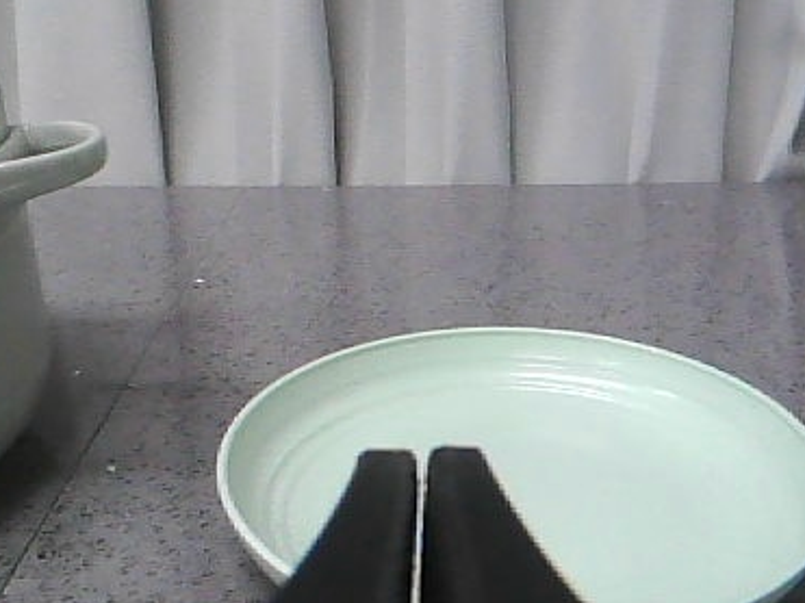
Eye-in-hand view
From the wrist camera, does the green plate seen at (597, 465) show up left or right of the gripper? Right
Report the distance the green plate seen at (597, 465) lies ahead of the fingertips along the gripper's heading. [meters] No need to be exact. 0.23m
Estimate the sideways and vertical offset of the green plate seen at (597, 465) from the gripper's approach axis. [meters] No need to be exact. Right 0.07m, down 0.14m
